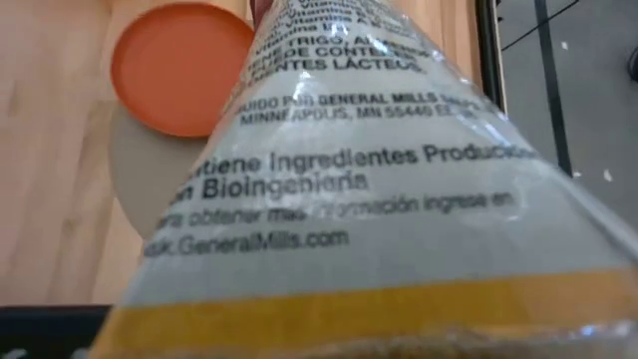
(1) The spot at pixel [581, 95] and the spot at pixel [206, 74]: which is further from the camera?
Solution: The spot at pixel [581, 95]
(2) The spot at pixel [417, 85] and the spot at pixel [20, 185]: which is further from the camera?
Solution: The spot at pixel [20, 185]
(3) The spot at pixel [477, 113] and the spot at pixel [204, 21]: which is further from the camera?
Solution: The spot at pixel [204, 21]
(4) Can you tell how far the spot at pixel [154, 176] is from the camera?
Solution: Approximately 410 mm
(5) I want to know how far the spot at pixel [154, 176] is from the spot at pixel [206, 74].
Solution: Approximately 154 mm
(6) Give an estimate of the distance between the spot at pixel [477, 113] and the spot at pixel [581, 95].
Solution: Approximately 2132 mm
